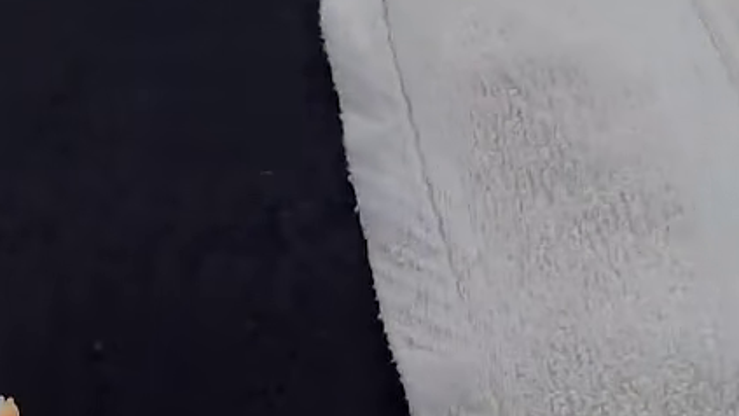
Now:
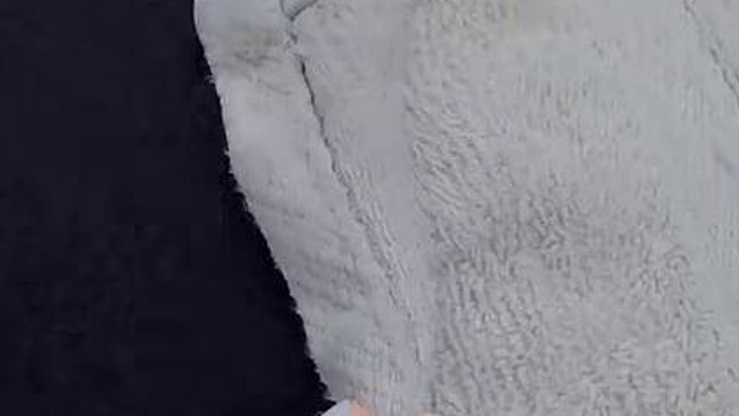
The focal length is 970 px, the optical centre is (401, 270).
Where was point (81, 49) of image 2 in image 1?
out of view
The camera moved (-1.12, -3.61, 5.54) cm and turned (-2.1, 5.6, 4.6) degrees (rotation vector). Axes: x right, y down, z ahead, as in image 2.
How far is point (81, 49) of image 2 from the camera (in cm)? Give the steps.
Same point in image 1: out of view, so can't triangulate
Depth by eye: about 13.3 cm
